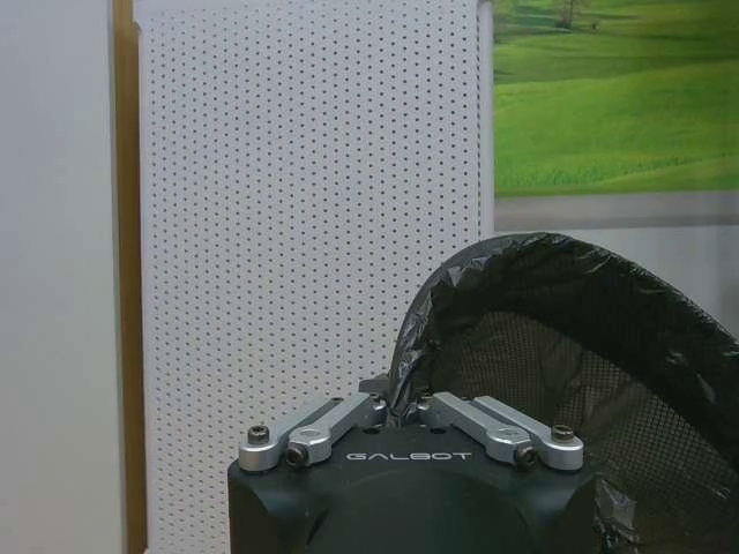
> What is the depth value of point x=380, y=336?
67.3 centimeters
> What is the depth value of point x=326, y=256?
68.1 centimeters
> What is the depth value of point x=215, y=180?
70.0 centimeters
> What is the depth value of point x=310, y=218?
68.3 centimeters
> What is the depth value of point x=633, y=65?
110.4 centimeters
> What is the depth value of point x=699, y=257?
110.0 centimeters
